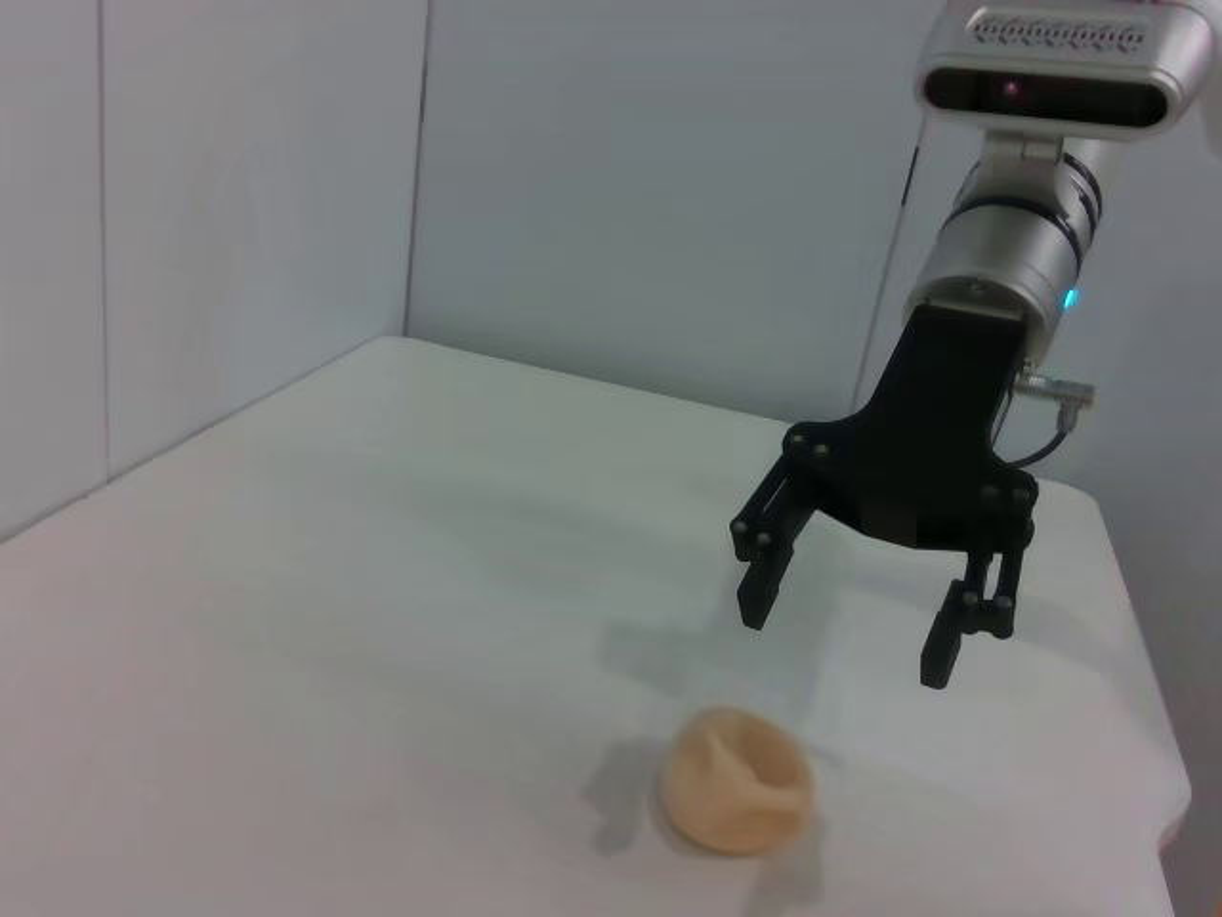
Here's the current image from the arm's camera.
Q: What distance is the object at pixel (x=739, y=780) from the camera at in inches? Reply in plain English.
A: That's 17.8 inches.
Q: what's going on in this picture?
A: a robot arm with a black two-fingered gripper hangs over a white surface with a round tan object on it, with pale panelled walls behind.
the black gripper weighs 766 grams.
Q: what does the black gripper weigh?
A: it weighs 766 grams.
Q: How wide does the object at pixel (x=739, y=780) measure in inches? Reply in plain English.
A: roughly 2.5 inches
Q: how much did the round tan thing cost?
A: i can't tell its price from the photo.
